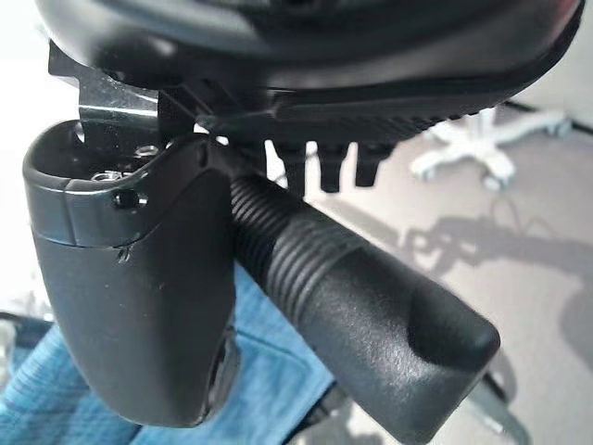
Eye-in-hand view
At what distance from the camera does the surface at (401, 423) appear (inches)?
~2.4 in.
If I'm looking through this camera, how far away is the surface at (478, 128) (inches)?
~39.5 in.
How far off is the surface at (168, 261) from whoever took this picture (inches)?
~2.6 in.
